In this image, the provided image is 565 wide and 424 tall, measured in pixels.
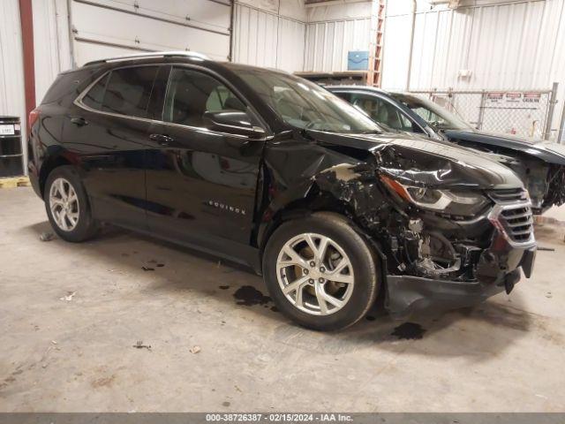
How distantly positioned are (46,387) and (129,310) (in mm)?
823

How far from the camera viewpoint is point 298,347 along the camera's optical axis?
8.24 ft

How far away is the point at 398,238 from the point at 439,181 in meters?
0.37

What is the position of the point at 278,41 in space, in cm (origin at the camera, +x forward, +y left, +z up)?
(1288, 12, 495)

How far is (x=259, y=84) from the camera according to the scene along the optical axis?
3.04 meters

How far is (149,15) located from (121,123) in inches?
269

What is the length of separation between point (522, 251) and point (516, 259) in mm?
74

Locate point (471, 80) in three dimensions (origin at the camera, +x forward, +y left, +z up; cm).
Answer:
(1066, -454, 315)

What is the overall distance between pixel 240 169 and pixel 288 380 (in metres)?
1.29

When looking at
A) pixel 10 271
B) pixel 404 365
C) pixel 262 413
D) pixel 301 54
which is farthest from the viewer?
pixel 301 54

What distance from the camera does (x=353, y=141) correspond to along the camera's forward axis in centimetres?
252

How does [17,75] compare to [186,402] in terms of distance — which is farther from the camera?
[17,75]

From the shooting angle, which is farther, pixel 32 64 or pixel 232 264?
pixel 32 64

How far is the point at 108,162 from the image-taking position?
11.6ft

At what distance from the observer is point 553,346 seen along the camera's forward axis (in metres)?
2.68

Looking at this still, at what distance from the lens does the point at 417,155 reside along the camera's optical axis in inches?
96.0

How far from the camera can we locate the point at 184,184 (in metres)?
3.06

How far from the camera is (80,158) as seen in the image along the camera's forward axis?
3717 millimetres

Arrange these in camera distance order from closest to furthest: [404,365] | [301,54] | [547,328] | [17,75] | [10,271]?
[404,365], [547,328], [10,271], [17,75], [301,54]

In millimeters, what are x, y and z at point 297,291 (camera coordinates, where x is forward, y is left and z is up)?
(2678, -93, -476)

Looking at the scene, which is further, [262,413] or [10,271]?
[10,271]

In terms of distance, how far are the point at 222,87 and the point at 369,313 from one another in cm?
180

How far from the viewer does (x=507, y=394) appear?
7.13 ft
